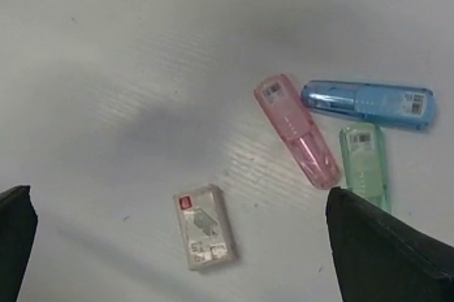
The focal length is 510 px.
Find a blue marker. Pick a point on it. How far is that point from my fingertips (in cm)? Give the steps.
Where the fingertips would meet: pixel (178, 200), depth ≈ 14.9 cm
Blue marker: pixel (393, 106), depth ≈ 32.8 cm
Ahead = object depth − fingertip depth = 32.8 − 14.9 = 17.9 cm
Right of the fingertips ≈ 13.1 cm
Down from the fingertips ≈ -3.7 cm
Distance = √(ahead² + right² + down²) = √(17.9² + 13.1² + (-3.7)²) = 22.5 cm
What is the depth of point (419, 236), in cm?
10.4
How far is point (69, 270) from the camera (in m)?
0.388
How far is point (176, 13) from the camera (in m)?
0.408
